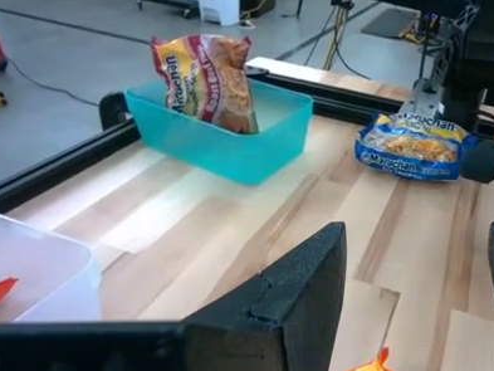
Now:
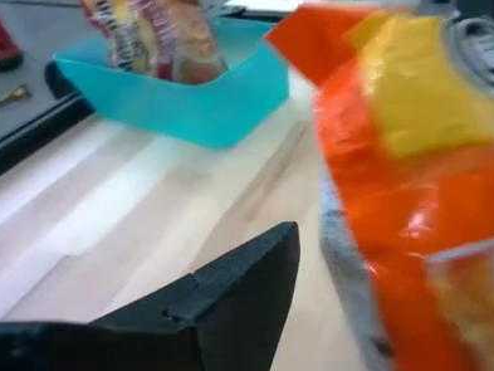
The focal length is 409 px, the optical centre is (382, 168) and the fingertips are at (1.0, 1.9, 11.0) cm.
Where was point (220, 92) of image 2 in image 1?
[255, 142]
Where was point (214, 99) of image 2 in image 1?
[249, 147]
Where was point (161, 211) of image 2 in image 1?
[201, 228]
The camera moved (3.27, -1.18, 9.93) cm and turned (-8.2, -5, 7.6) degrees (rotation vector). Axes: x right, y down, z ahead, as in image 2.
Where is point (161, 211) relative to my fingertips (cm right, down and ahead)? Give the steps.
Match in image 1: (201, 228)
Lens distortion: small
Corrected for the turn = (201, 228) rotated by (8.2, 5, -7.6) degrees = (250, 188)
Disparity in x = 250 - 161 = 89 px
Pixels from centre = 250 - 382 = -132 px
Depth = (focal length * move right - pixels from centre * move ahead) / disparity = (409 * 3.27 - (-132) * 9.93) / 89 = (1337.43 - (-1310.76)) / 89 = 2648.19 / 89 = 29.8 cm
Right of the camera = (x - centre x) * depth / focal length = (161 - 382) * 29.8 / 409 = -16.1 cm
Down from the camera = (y - centre y) * depth / focal length = (211 - 168) * 29.8 / 409 = 3.1 cm
From the fingertips = (right, down, depth) - fingertips = (-16.1, 3.1, 29.8) - (1.0, 1.9, 11.0) = (-17.1, 1.2, 18.8) cm
Between the fingers? no
